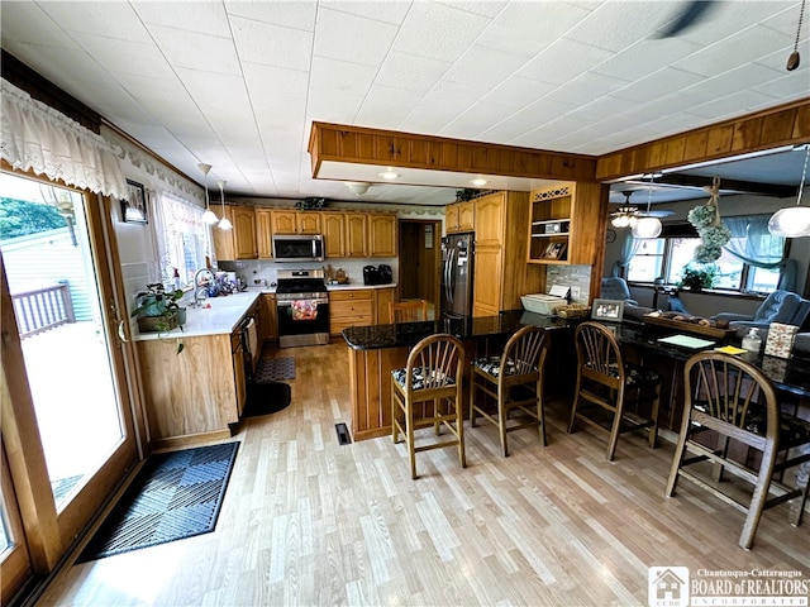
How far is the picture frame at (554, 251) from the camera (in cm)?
339.8
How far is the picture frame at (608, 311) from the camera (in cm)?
305.3
